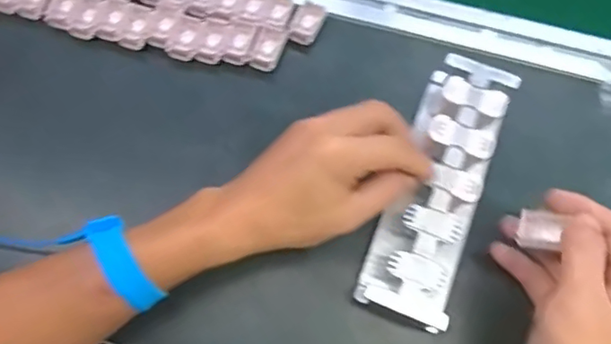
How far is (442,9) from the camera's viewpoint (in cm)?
48.4

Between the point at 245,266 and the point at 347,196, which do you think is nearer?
the point at 347,196

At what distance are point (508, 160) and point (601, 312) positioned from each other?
146 mm

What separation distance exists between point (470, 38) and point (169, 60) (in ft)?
0.832

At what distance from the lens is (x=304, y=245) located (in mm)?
363

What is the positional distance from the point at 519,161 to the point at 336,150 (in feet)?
0.577

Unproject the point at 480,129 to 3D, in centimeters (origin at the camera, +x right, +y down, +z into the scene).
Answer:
(12.4, -3.1, 40.6)

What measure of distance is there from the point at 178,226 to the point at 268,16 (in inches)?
7.92

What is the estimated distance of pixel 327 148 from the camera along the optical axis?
0.338 meters

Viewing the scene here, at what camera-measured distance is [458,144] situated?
39.3 centimetres

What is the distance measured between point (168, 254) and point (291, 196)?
8.3cm

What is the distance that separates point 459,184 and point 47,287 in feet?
0.886

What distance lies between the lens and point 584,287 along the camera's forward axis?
32.3cm

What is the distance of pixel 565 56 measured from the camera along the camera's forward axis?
0.472m

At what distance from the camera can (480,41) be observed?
473mm

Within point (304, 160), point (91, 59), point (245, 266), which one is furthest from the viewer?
point (91, 59)

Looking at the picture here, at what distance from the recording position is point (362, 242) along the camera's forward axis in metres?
0.414

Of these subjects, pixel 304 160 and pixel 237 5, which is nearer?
pixel 304 160

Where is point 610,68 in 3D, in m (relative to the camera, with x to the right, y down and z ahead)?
(0.252, -0.087, 0.470)

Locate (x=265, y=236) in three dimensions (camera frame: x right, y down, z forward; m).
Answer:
(-0.025, 0.038, 0.347)

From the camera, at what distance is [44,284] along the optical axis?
33.9cm

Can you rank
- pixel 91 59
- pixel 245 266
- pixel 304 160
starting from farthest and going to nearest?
pixel 91 59, pixel 245 266, pixel 304 160
